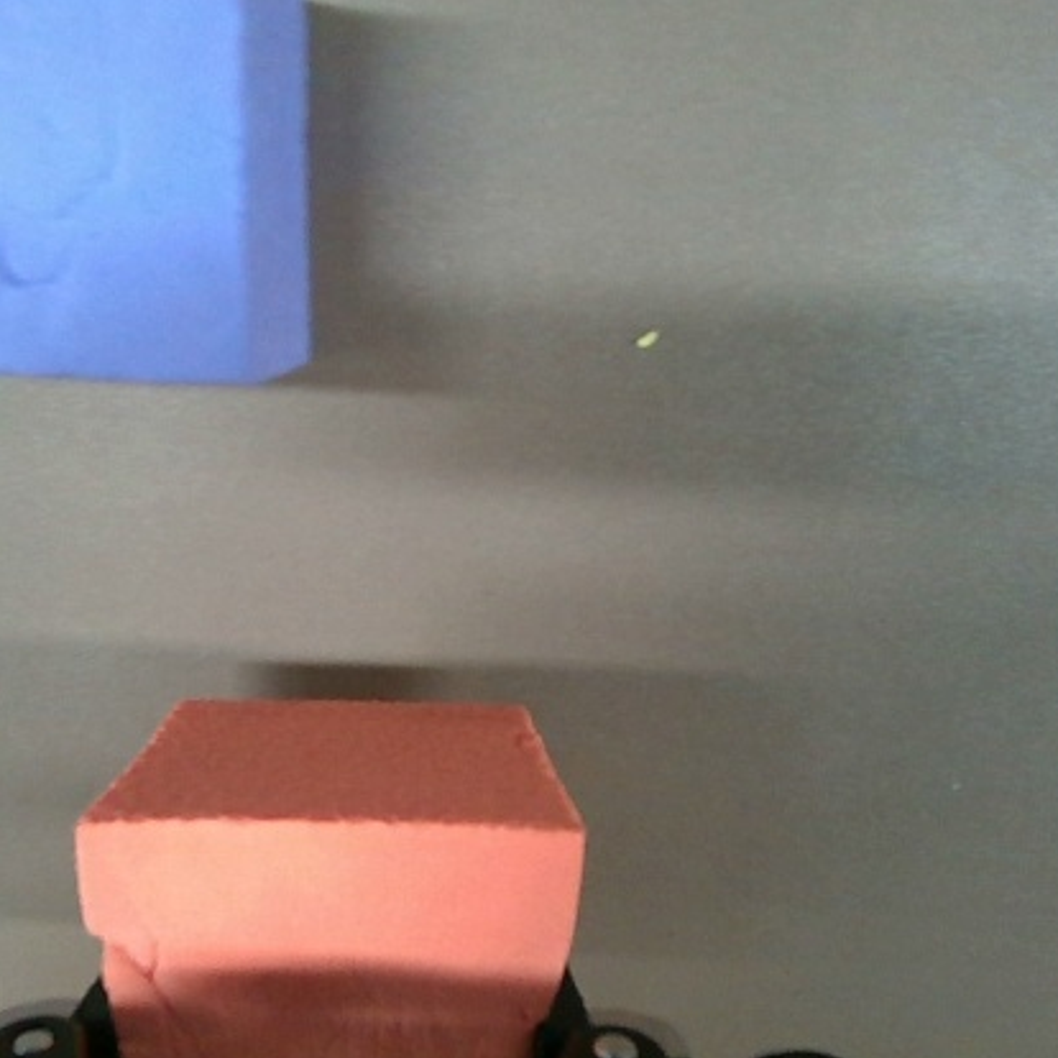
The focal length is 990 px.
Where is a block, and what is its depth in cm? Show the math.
Pixel: (330, 888)
Endpoints: (106, 962), (563, 962)
Size in the image = 563 - 106 = 457 px
True size ≈ 5.7 cm
Distance from the camera = focal length × true size / size in the image = 990 × 5.7 / 457 = 12.3 cm
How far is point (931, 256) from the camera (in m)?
0.169
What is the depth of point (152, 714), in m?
0.201
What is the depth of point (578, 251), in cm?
17.1
